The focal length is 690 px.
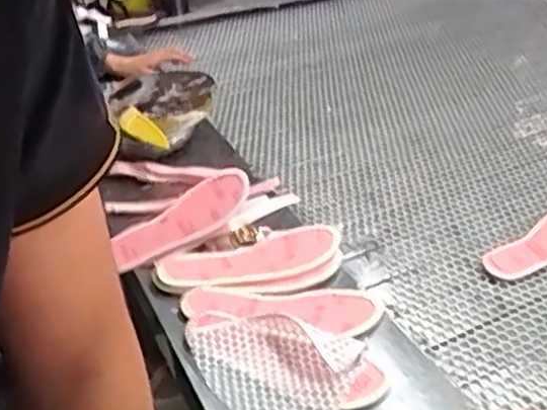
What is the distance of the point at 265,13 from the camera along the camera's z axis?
1.844 meters

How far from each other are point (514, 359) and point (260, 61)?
1.093 m

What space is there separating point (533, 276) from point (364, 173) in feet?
1.259

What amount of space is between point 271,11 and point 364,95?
1.391 feet

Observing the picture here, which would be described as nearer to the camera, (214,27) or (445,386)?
(445,386)

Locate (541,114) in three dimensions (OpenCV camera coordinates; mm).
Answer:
(534, -179, 1344)

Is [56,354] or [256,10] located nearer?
[56,354]

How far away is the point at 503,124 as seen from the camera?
1.332 meters

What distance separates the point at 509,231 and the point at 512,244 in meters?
0.044

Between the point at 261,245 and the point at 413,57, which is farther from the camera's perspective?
the point at 413,57

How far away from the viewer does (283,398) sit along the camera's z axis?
2.469 ft

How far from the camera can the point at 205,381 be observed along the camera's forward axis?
30.84 inches

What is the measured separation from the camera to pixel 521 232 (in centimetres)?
101.7

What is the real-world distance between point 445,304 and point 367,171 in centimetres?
38.0

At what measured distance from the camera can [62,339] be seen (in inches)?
13.87

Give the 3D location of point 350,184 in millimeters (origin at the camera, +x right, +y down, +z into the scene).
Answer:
(134, -35, 1191)

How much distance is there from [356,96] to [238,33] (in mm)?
396

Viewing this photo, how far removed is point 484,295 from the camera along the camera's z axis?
2.974 feet

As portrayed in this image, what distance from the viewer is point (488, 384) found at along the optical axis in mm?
796

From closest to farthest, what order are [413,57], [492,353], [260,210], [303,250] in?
1. [492,353]
2. [303,250]
3. [260,210]
4. [413,57]

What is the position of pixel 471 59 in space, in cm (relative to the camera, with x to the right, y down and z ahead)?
(49.7, -36.6, 169.6)

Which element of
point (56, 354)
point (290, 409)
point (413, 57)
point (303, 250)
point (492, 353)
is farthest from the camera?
point (413, 57)

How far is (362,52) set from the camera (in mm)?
1780
